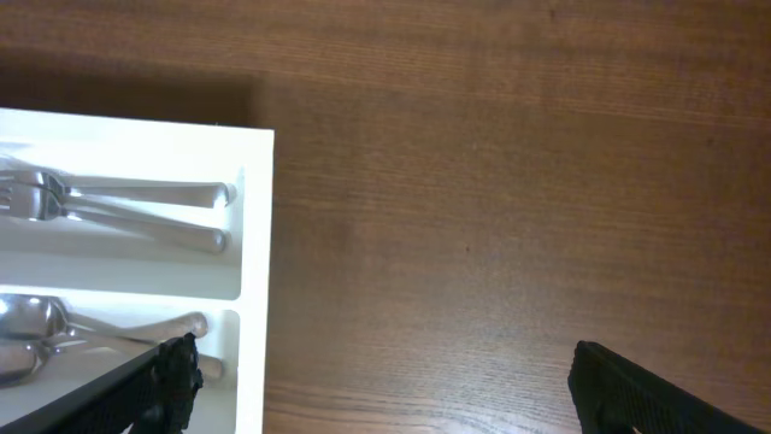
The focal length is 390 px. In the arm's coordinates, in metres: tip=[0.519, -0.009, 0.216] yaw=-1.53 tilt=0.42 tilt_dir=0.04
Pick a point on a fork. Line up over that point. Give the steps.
Fork: at (30, 203)
Going straight down, the gripper lands at: (383, 257)
Gap right in the image ≈ -0.273 m
Gap up in the image ≈ 0.043 m
Image right, in the arm's axes = (cos(yaw), sin(yaw)) = (cos(-1.53), sin(-1.53)) = (0.041, -0.999)
Image up, in the arm's axes = (-sin(yaw), cos(yaw)) = (0.999, 0.041)
Move = gap right · image right + gap up · image up = -0.273 · (0.041, -0.999) + 0.043 · (0.999, 0.041) = (0.032, 0.274) m
New position = tip + move = (0.519, -0.009) + (0.032, 0.274) = (0.551, 0.265) m
Length of the move = √(0.032² + 0.274²) = 0.276 m
Lined up before moving (within 0.02 m)? 0.276 ≥ 0.02, so no
